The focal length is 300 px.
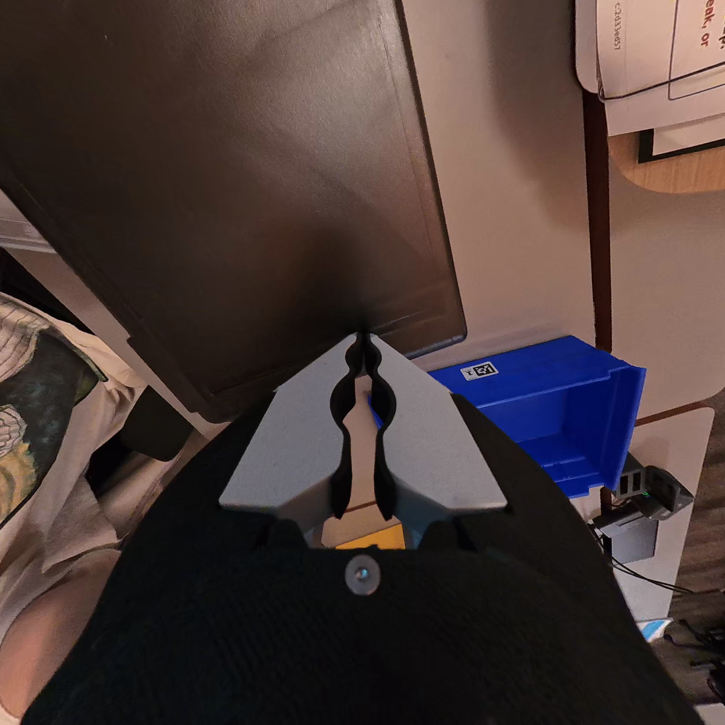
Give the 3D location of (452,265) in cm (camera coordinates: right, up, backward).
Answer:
(4.2, 4.5, -14.1)

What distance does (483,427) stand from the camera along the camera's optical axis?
0.083m

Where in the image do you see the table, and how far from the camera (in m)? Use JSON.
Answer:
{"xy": [510, 235], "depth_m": 0.335}

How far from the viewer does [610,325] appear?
399mm

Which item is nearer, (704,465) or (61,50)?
(61,50)

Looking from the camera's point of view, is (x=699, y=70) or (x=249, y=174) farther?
(x=699, y=70)

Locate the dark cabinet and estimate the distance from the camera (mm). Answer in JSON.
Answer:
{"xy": [219, 168], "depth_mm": 116}

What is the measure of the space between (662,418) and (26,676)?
2.904 feet

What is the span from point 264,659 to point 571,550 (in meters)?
0.055

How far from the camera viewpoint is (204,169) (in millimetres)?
116

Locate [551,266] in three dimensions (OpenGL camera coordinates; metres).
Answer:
(0.221, 0.112, -0.356)

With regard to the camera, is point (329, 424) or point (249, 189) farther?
point (249, 189)

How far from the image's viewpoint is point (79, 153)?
0.111 meters

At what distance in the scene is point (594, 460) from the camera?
0.441m

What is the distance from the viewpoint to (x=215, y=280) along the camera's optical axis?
13.8 centimetres

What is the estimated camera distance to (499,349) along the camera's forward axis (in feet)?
1.356

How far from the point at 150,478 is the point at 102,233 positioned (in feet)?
2.203

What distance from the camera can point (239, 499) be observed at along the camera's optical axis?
6.5cm

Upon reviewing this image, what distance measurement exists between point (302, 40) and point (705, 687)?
6751 mm

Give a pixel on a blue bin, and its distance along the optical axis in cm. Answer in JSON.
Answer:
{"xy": [549, 415], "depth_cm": 47.7}
